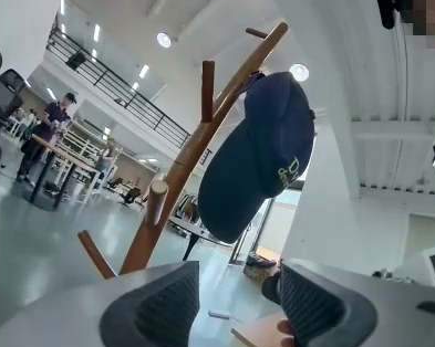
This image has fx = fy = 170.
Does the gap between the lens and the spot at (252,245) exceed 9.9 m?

no

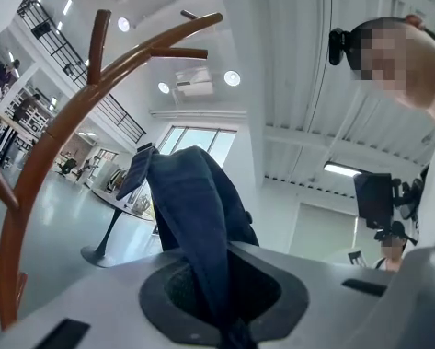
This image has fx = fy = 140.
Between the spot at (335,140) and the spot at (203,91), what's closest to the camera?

spot at (335,140)

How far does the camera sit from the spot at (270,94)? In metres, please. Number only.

1.66

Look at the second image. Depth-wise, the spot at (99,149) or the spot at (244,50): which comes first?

spot at (244,50)

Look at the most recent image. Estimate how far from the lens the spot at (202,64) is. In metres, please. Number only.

4.05

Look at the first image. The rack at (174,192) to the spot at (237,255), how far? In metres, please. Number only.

4.67

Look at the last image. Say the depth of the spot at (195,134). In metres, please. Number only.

5.51

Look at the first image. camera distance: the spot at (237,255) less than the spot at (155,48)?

yes

